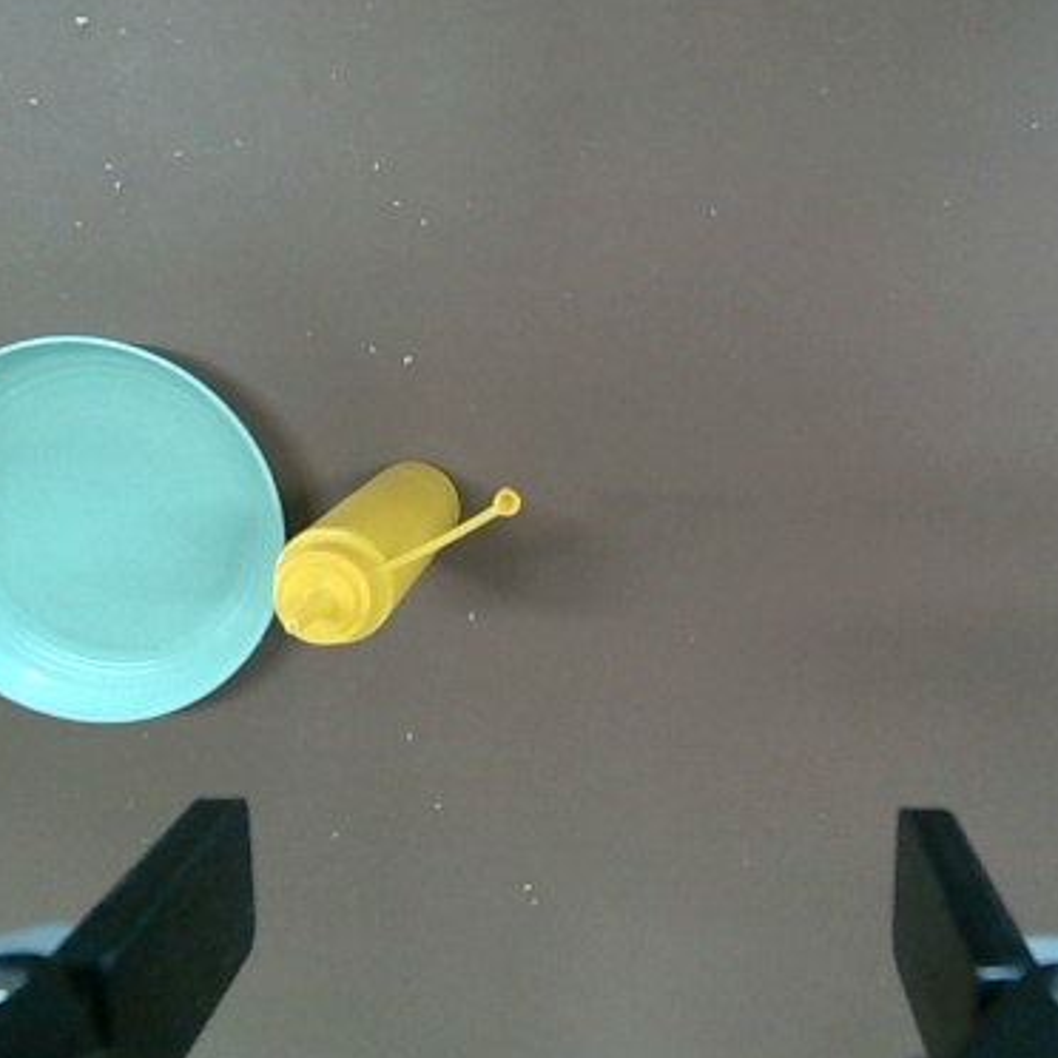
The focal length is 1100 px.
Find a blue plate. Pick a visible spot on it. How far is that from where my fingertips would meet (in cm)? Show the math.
Where the fingertips would meet: at (583, 832), depth ≈ 16.4 cm
Blue plate: at (89, 533), depth ≈ 56.3 cm
Forward = object depth − fingertip depth = 56.3 − 16.4 = 39.9 cm
Right of the fingertips ≈ -28.1 cm
Down from the fingertips ≈ -0.7 cm
Straight-line distance = √(forward² + right² + down²) = √(39.9² + (-28.1)² + (-0.7)²) = 48.8 cm
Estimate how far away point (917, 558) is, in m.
0.56
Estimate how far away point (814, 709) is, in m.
0.58
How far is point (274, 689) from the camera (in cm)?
58.3
